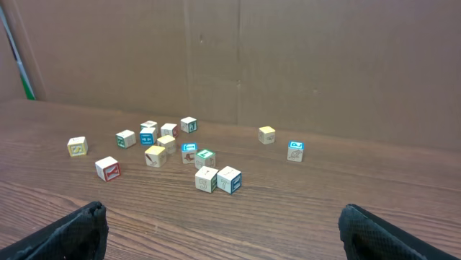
After a 90-degree clockwise rotation of the image, is the white printed cube at 205,175 positioned below or above the butterfly cube at 108,165? Return JSON. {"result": "below"}
Suppose someone exchanges the positions of the white printed cube at 205,175 and the cream cube at 77,146; where would the white printed cube at 205,175 sit relative to the cream cube at 77,146 in the photo, left or right? Return JSON. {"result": "left"}
Which direction, left or right, would a camera pan that heads toward the cream cube at 77,146? Return JSON. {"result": "left"}
